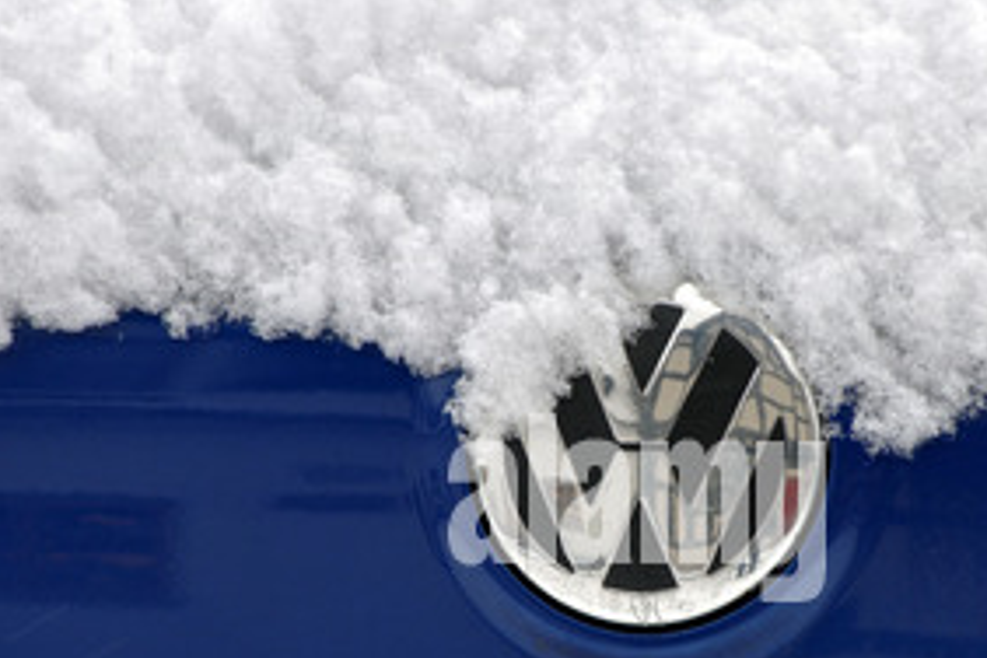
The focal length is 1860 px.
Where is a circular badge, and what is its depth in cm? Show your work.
Location: (663, 474)
Opposite edges: (516, 568), (806, 383)
Apparent span = sqrt((806 - 516)^2 + (568 - 383)^2) = 344 px
Physical span: about 10.8 cm
Distance = focal length * physical span / apparent span = 1860 * 10.8 / 344 = 58.4 cm
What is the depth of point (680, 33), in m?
0.579
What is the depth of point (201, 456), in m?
0.585
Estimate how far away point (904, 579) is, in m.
0.594
